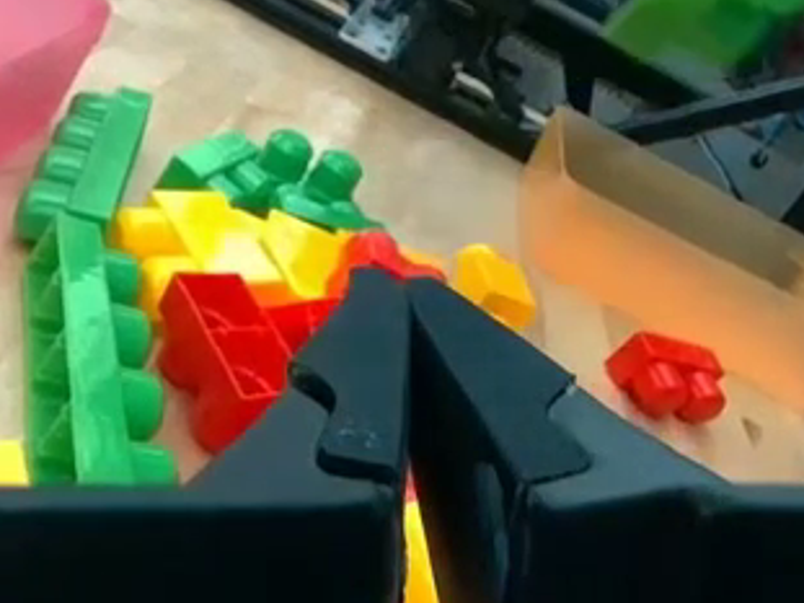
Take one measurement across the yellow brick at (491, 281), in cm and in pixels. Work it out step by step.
Real size ≈ 4.7 cm
Edge pixels: (458, 258), (534, 312)
Apparent size = sqrt((534 - 458)^2 + (312 - 258)^2) = 93 px
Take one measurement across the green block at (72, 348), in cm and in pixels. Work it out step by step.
Real size ≈ 4.4 cm
Edge pixels: (27, 350), (148, 347)
Apparent size = sqrt((148 - 27)^2 + (350 - 347)^2) = 121 px
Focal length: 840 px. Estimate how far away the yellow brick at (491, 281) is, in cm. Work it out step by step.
Distance = focal length * real size / apparent size = 840 * 4.7 / 93 = 42.5 cm
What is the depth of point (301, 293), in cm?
34.7
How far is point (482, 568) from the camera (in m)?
0.070
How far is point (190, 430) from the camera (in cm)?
29.9
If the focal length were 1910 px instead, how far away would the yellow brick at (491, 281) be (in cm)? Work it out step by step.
Distance = focal length * real size / apparent size = 1910 * 4.7 / 93 = 96.5 cm
